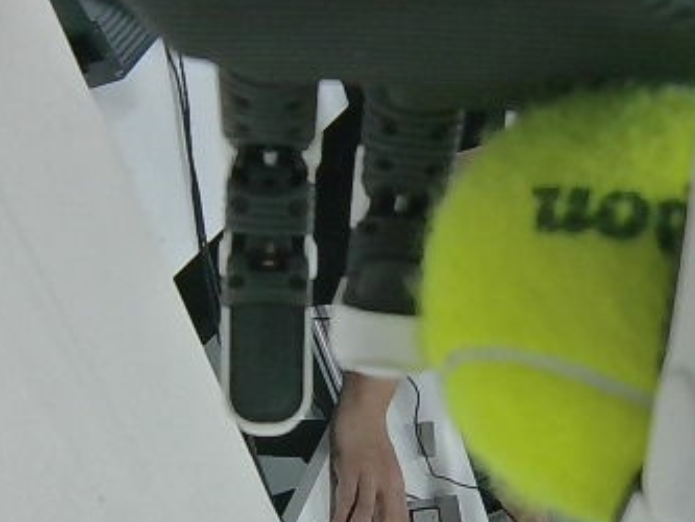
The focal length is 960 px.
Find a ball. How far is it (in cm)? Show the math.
Position in the image: (577, 297)
Endpoints: (513, 498), (577, 94)
Size in the image = √((577 − 513)² + (498 − 94)²) = 409 px
Physical size ≈ 4.7 cm
Depth = focal length × physical size ÷ size in the image = 960 × 4.7 ÷ 409 = 11.0 cm
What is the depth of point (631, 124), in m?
0.100
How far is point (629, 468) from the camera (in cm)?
10.5
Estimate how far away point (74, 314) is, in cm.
49.6
